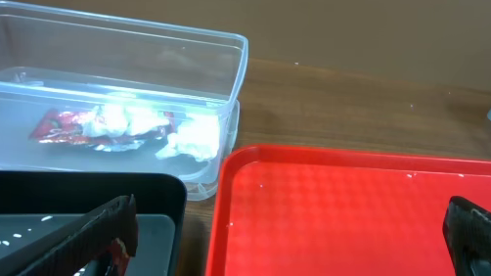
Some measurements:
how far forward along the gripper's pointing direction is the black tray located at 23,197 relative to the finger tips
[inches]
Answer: 4.7 inches.
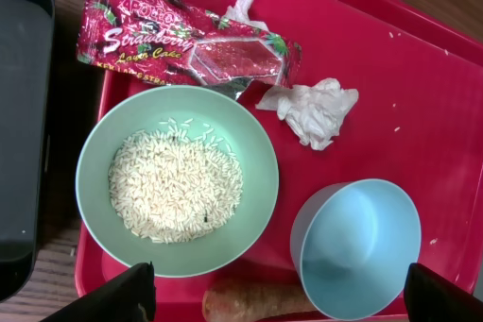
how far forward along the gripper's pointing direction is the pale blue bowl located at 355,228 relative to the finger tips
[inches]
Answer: 6.7 inches.
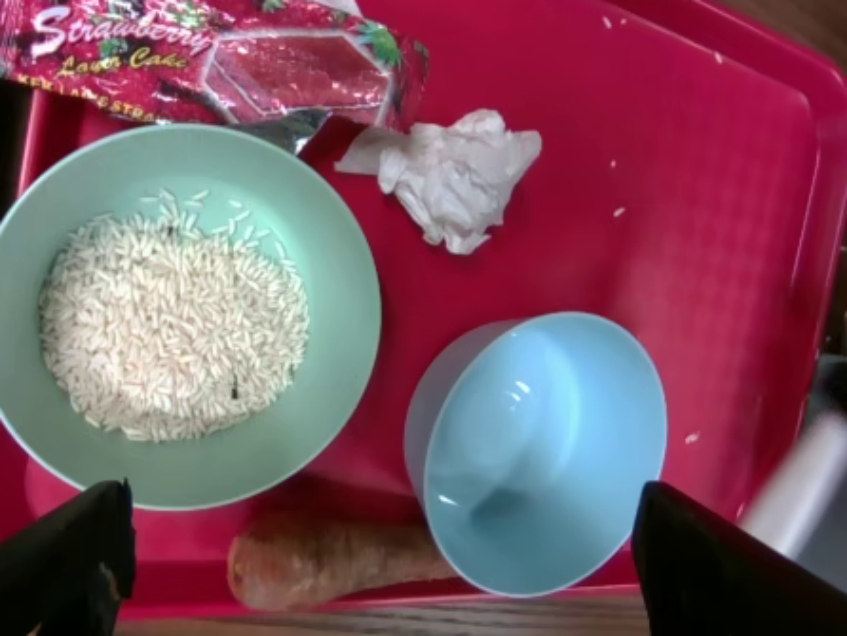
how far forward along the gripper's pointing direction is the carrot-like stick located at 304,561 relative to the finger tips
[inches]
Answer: 3.4 inches.
